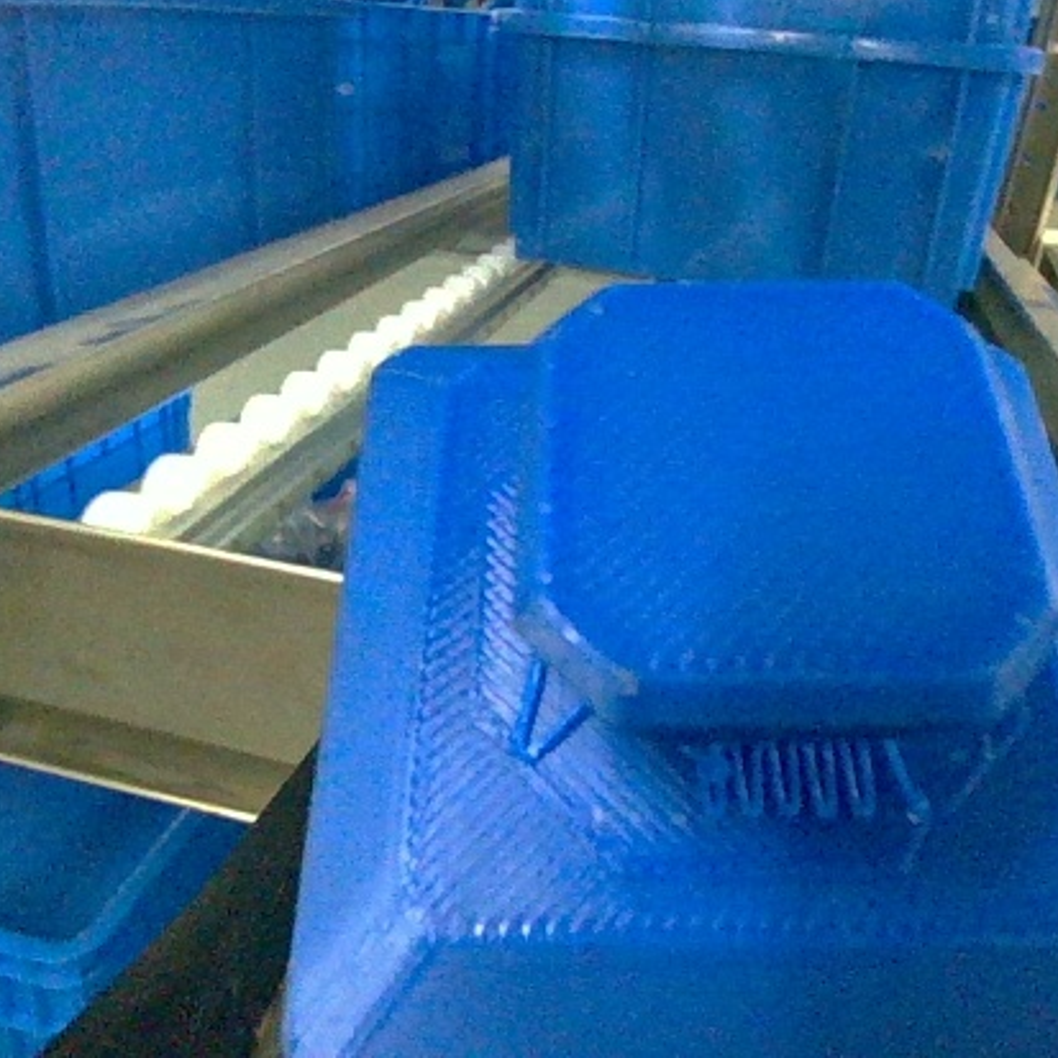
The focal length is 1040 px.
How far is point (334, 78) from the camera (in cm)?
77.1
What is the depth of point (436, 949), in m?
0.058
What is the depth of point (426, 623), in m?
0.066
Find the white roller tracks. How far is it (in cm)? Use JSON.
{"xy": [313, 403], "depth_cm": 49.1}
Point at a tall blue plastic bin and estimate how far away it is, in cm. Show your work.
Pixel: (767, 62)
Endpoints: (505, 29), (1039, 66)
Apparent span = √((1039 − 505)² + (66 − 29)²) = 535 px
Physical span ≈ 33.6 cm
Depth = focal length × physical span / apparent span = 1040 × 33.6 / 535 = 65.3 cm
